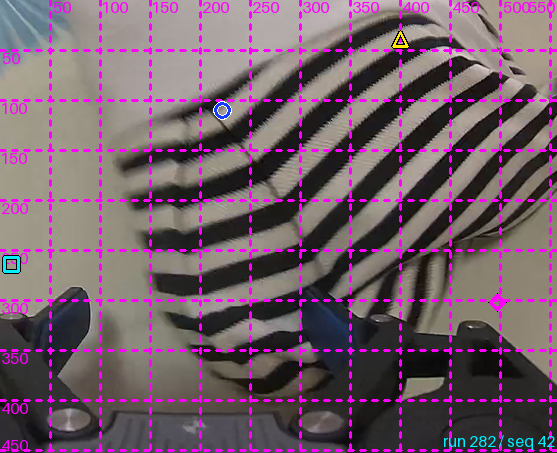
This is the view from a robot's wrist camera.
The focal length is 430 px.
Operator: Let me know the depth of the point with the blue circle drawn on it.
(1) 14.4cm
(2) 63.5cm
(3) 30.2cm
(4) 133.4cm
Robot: (1)
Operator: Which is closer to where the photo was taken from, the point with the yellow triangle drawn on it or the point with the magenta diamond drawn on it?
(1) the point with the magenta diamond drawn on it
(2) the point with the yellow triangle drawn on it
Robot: (2)
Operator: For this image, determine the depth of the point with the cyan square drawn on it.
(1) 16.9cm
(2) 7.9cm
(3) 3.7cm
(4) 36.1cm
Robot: (1)
